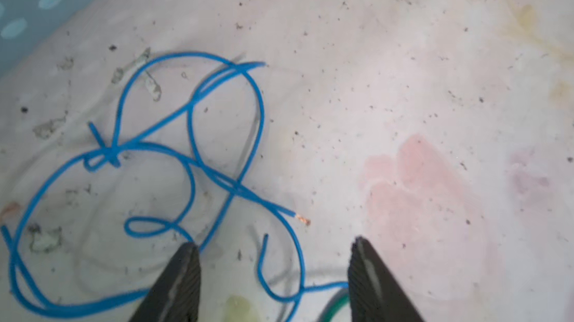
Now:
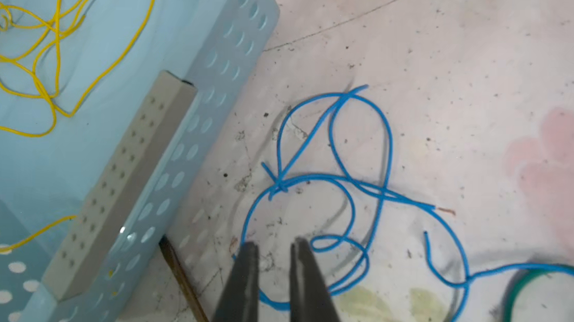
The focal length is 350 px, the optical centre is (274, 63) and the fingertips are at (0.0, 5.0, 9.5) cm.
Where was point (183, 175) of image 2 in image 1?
out of view
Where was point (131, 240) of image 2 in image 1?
out of view
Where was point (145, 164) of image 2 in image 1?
out of view
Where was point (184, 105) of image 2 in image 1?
out of view
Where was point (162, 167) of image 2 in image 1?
out of view
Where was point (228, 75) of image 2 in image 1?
out of view
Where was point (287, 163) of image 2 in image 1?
[127, 125]
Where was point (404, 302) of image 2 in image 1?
[217, 310]
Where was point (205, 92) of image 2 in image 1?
out of view
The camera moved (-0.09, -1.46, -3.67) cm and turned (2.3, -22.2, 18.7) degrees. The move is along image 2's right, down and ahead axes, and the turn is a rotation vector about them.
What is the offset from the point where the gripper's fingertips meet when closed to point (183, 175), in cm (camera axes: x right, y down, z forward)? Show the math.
In image 1: out of view, so can't triangulate
Estimated depth ≈ 18.2 cm
Right of the camera ≈ -4.8 cm
Down from the camera ≈ 5.4 cm
From the fingertips = (right, down, depth) - fingertips = (-4.8, 5.4, 18.2) - (0.0, 5.0, 9.5) = (-4.8, 0.4, 8.7) cm
Would closing now pinch that exact spot? no
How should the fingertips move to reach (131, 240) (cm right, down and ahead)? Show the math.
In image 1: out of view, so can't triangulate
Estimated depth ≈ 16.2 cm
Right of the camera ≈ -6.6 cm
Down from the camera ≈ 7.7 cm
From the fingertips = (right, down, depth) - fingertips = (-6.6, 7.7, 16.2) - (0.0, 5.0, 9.5) = (-6.6, 2.7, 6.7) cm
Would closing now pinch that exact spot? no
